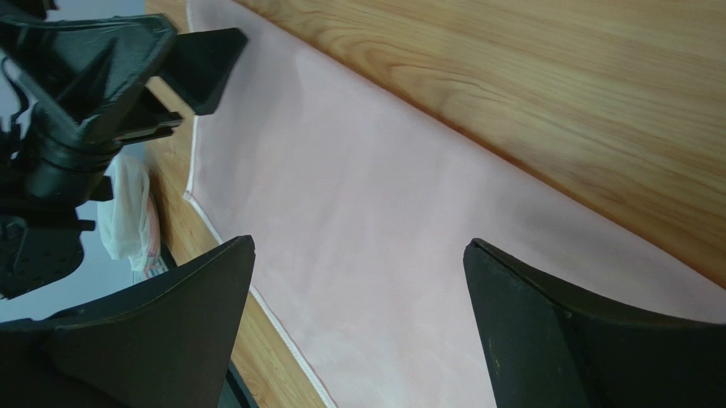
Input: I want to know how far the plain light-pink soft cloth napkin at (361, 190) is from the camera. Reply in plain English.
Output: The depth of the plain light-pink soft cloth napkin is 233 mm.
